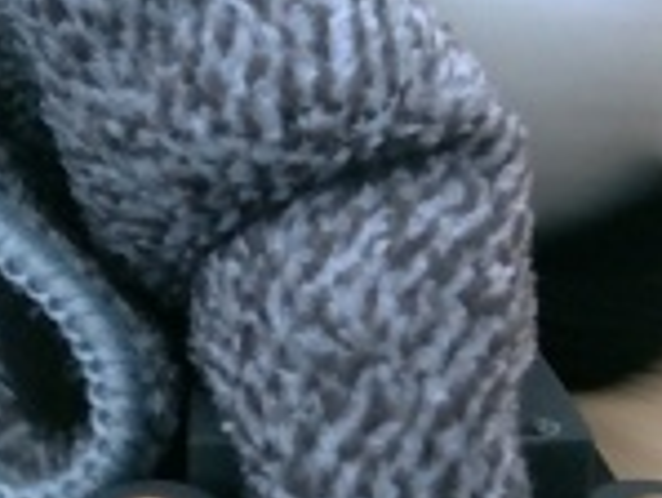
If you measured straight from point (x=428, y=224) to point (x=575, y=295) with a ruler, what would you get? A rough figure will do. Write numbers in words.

One hundred four millimetres.

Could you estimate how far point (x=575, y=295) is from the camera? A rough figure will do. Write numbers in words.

One hundred sixty-nine millimetres.

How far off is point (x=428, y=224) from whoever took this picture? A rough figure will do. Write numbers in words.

Seventy-two millimetres.

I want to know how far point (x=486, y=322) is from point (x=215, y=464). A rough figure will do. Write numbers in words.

Twenty-five millimetres.

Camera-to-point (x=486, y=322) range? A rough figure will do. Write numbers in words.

Seventy-two millimetres.

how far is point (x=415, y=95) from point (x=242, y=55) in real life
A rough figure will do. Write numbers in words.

Thirteen millimetres.

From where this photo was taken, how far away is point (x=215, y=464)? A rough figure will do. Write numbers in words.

Seventy-eight millimetres.

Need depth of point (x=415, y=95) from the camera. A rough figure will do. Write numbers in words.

Seventy-two millimetres.

